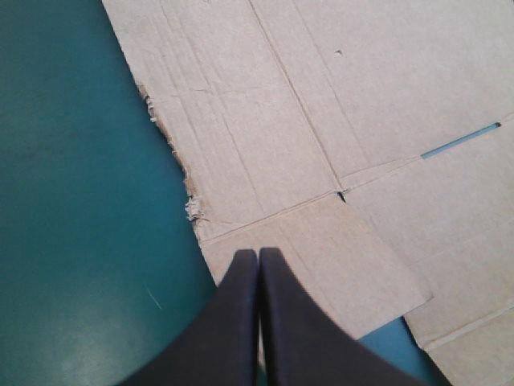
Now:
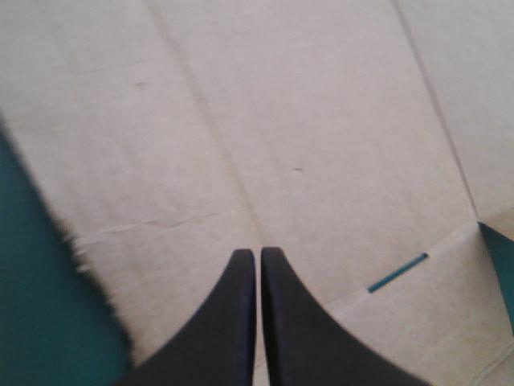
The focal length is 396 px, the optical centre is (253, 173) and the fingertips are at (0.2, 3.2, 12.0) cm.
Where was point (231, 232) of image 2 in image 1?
[271, 101]
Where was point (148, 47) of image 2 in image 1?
out of view
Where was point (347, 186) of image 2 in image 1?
[391, 63]
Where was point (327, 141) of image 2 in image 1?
[367, 25]
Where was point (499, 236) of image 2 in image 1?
out of view
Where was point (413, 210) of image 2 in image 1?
[476, 80]
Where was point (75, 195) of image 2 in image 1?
[151, 71]
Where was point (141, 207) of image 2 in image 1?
[197, 79]
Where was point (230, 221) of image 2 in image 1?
[271, 93]
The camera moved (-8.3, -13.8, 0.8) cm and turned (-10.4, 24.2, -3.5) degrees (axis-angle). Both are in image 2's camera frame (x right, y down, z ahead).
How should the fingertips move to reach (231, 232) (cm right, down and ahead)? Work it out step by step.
Same point in image 1: (271, 101)
Lens distortion: small
With the camera's turn undone = (271, 101) rotated by (10.4, -24.2, 3.5) degrees = (100, 10)
Shift in y = 10 - 232 = -222 px
Pixels from centre = 10 - 173 = -163 px
Depth = (focal length · move down - pixels from centre · move ahead) / shift = (396 · (-13.8) - (-163) · 0.8) / (-222) = (-5464.8 - (-130.4)) / (-222) = -5334.4 / (-222) = 24.0 cm
Right of the camera = (x - centre x) · depth / focal length = (231 - 253) · 24.0 / 396 = -1.3 cm
Down from the camera = (y - centre y) · depth / focal length = (232 - 173) · 24.0 / 396 = 3.6 cm
From the fingertips = (right, down, depth) - fingertips = (-1.3, 3.6, 24.0) - (0.2, 3.2, 12.0) = (-1.5, 0.4, 12.0) cm
Between the fingers? no
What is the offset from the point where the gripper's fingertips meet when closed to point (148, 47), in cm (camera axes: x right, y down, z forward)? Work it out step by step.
Same point in image 1: out of view, so can't triangulate
Estimated depth ≈ 22.8 cm
Right of the camera = (x - centre x) · depth / focal length = (148 - 253) · 22.8 / 396 = -6.0 cm
Down from the camera = (y - centre y) · depth / focal length = (47 - 173) · 22.8 / 396 = -7.3 cm
From the fingertips = (right, down, depth) - fingertips = (-6.0, -7.3, 22.8) - (0.2, 3.2, 12.0) = (-6.2, -10.5, 10.8) cm
Between the fingers? no
